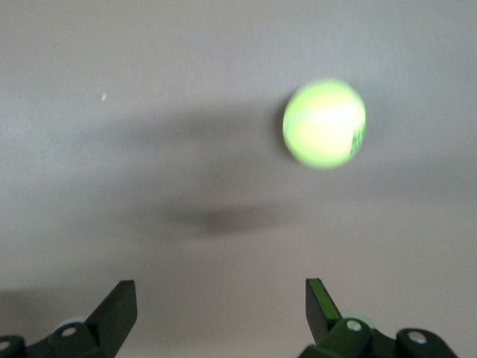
- i need the depth for the yellow-green tennis ball @ 325,113
1: 355 millimetres
2: 224 millimetres
3: 563 millimetres
4: 141 millimetres
- 2
- In this wrist-cam shot, is the yellow-green tennis ball @ 325,113 on the left or the right side of the fingers?
1: right
2: left
- 1
- Please tell me if, in the camera image, the end effector must shift up or down to be aimed at the yellow-green tennis ball @ 325,113.
1: down
2: up
- 2
